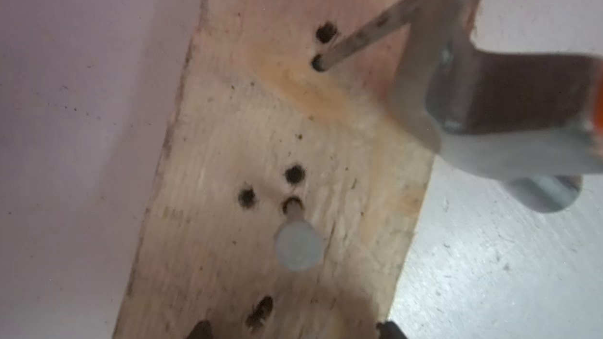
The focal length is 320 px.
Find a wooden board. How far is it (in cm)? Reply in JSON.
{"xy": [264, 115], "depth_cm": 9.6}
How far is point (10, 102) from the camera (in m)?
0.133
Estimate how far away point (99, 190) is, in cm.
13.5
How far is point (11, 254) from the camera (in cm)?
13.6
